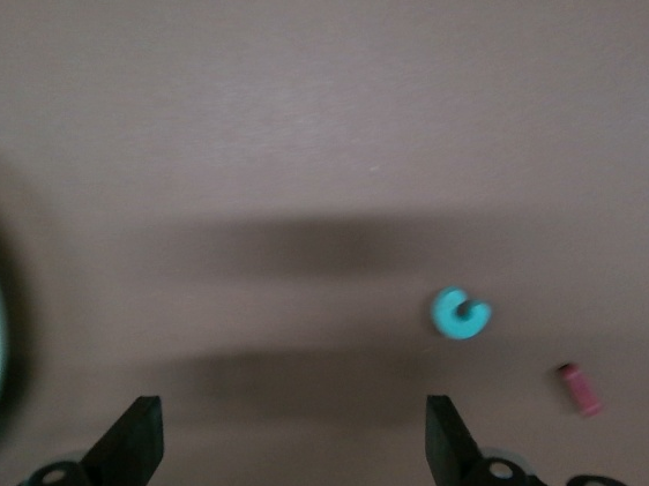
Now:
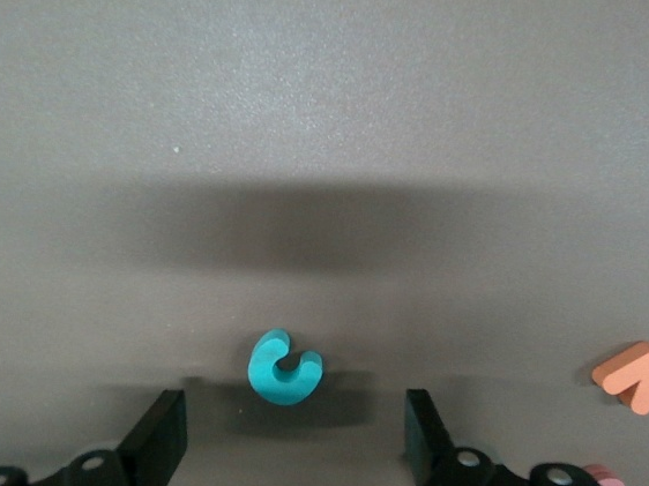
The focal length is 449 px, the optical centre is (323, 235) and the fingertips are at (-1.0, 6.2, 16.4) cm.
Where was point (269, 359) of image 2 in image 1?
[450, 306]
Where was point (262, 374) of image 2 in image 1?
[445, 317]
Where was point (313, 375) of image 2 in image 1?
[482, 316]
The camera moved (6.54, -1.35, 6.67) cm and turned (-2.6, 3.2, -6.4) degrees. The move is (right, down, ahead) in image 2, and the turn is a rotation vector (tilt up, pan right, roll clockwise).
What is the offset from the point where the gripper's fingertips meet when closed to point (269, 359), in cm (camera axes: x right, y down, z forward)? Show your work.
Same point in image 1: (450, 306)
Lens distortion: small
Without the rotation = (450, 306) rotated by (2.6, -3.2, 6.4) degrees = (415, 296)
Parallax in x = 415 − 269 = 146 px
Pixels from centre = 415 − 323 = 92 px
Depth = (focal length × move right − pixels from centre × move ahead) ÷ parallax = (449 × 6.54 − 92 × 6.67) ÷ 146 = (2936.46 − 613.64) ÷ 146 = 2322.82 ÷ 146 = 15.9 cm
Right of the camera = (x − centre x) × depth ÷ focal length = (269 − 323) × 15.9 ÷ 449 = -1.9 cm
Down from the camera = (y − centre y) × depth ÷ focal length = (359 − 235) × 15.9 ÷ 449 = 4.4 cm
Offset = (right, down, depth) − fingertips = (-1.9, 4.4, 15.9) − (-1.0, 6.2, 16.4) = (-0.9, -1.8, -0.5) cm
If I closed now, would that point be between the fingertips? no
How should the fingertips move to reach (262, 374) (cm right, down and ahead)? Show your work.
Same point in image 1: (445, 317)
Lens distortion: small
Without the rotation = (445, 317) rotated by (2.6, -3.2, 6.4) degrees = (409, 307)
Parallax in x = 409 − 262 = 147 px
Pixels from centre = 409 − 323 = 86 px
Depth = (focal length × move right − pixels from centre × move ahead) ÷ parallax = (449 × 6.54 − 86 × 6.67) ÷ 147 = (2936.46 − 573.62) ÷ 147 = 2362.84 ÷ 147 = 16.1 cm
Right of the camera = (x − centre x) × depth ÷ focal length = (262 − 323) × 16.1 ÷ 449 = -2.2 cm
Down from the camera = (y − centre y) × depth ÷ focal length = (374 − 235) × 16.1 ÷ 449 = 5.0 cm
Offset = (right, down, depth) − fingertips = (-2.2, 5.0, 16.1) − (-1.0, 6.2, 16.4) = (-1.2, -1.2, -0.3) cm
If I closed now, would that point be between the fingertips? maybe
